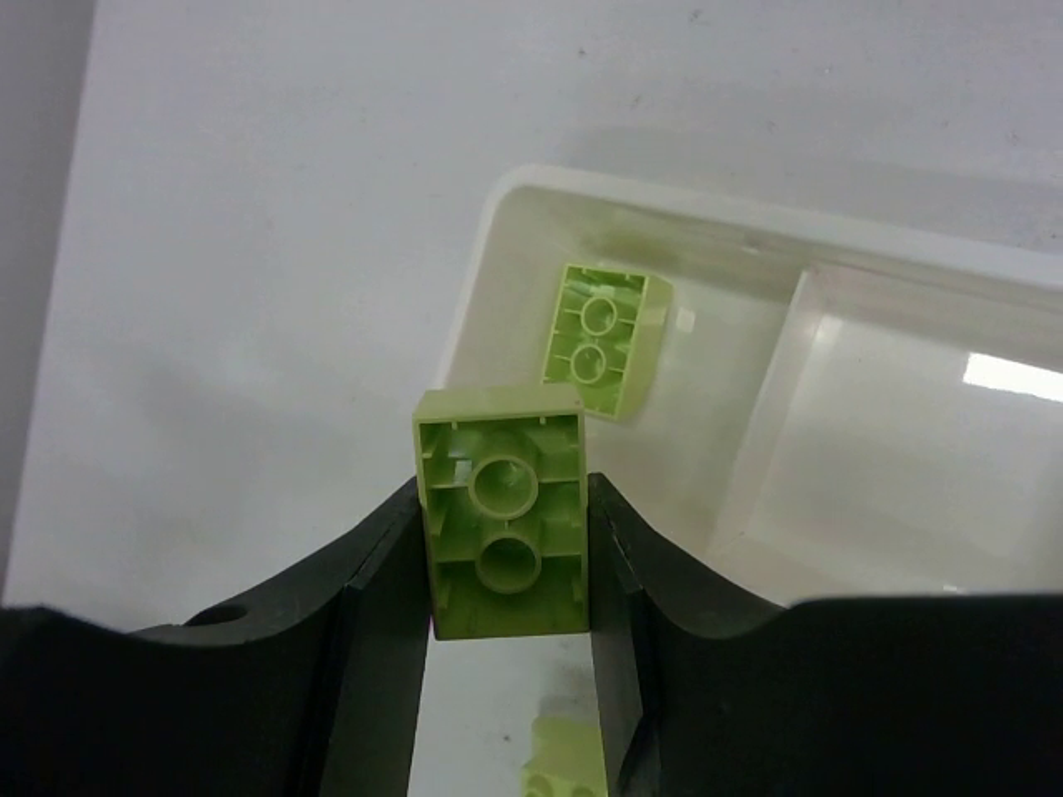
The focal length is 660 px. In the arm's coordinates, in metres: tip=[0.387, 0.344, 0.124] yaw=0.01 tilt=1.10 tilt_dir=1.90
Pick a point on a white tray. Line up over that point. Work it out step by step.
White tray: at (847, 430)
Spot straight below the gripper: (661, 486)
Offset right in the picture ≈ 0.060 m
Offset up in the picture ≈ 0.015 m
Picture right, in the arm's axes = (cos(yaw), sin(yaw)) = (cos(0.01), sin(0.01)) = (1.000, 0.010)
Picture up, in the arm's axes = (-sin(yaw), cos(yaw)) = (-0.010, 1.000)
Move = offset right · picture right + offset up · picture up = 0.060 · (1.000, 0.010) + 0.015 · (-0.010, 1.000) = (0.060, 0.016) m
Goal = tip + move = (0.387, 0.344) + (0.060, 0.016) = (0.447, 0.360) m
Length of the move = √(0.060² + 0.016²) = 0.062 m
Lined up before moving (within 0.02 m)? 0.062 ≥ 0.02, so no
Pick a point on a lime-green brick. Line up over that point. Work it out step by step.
Lime-green brick: at (607, 332)
Spot straight below the gripper: (661, 486)
Offset right in the picture ≈ -0.006 m
Offset up in the picture ≈ 0.049 m
Picture right, in the arm's axes = (cos(yaw), sin(yaw)) = (cos(0.01), sin(0.01)) = (1.000, 0.010)
Picture up, in the arm's axes = (-sin(yaw), cos(yaw)) = (-0.010, 1.000)
Move = offset right · picture right + offset up · picture up = -0.006 · (1.000, 0.010) + 0.049 · (-0.010, 1.000) = (-0.006, 0.049) m
Goal = tip + move = (0.387, 0.344) + (-0.006, 0.049) = (0.381, 0.393) m
Length of the move = √((-0.006)² + 0.049²) = 0.049 m
Lined up before moving (within 0.02 m)? 0.049 ≥ 0.02, so no
